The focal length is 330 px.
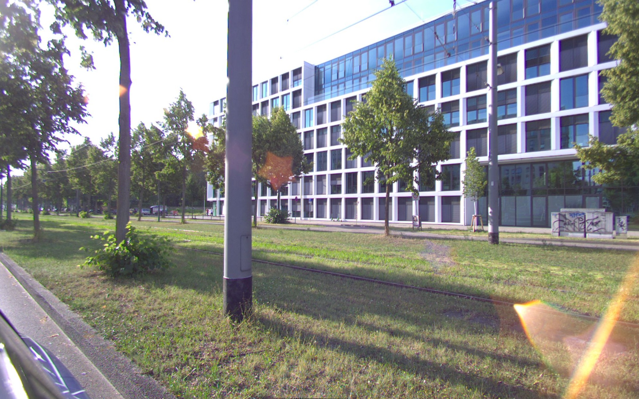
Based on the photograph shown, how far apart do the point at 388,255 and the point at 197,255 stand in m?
5.68

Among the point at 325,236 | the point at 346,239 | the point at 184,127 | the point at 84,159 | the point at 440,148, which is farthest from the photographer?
the point at 84,159

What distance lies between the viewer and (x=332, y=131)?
48.6 m

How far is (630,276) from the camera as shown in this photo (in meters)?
6.49

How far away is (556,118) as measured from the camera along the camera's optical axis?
3000 cm

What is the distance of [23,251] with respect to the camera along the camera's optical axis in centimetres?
996

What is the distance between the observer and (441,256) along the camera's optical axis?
377 inches

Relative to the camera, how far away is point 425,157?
1360cm

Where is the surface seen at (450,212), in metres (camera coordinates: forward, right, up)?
(36.44, 14.88, -1.51)

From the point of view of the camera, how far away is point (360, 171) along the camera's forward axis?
145ft

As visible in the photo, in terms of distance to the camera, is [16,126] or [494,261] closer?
[494,261]

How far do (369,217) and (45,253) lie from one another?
37122 millimetres

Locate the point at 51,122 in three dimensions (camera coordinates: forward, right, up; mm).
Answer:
(13045, -10341, 2902)

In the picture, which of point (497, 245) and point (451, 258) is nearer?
point (451, 258)

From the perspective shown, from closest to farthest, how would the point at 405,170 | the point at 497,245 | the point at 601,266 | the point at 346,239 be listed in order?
1. the point at 601,266
2. the point at 497,245
3. the point at 405,170
4. the point at 346,239

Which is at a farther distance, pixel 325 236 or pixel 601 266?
pixel 325 236

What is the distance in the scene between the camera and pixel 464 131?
35343 millimetres

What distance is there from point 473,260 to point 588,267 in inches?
92.6

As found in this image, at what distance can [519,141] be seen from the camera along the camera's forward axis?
105ft

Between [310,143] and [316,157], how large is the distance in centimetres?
244

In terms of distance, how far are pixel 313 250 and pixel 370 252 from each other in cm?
179

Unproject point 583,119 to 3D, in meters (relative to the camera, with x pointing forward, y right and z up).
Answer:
(28.90, 23.43, 6.67)

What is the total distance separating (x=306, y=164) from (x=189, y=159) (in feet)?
47.8
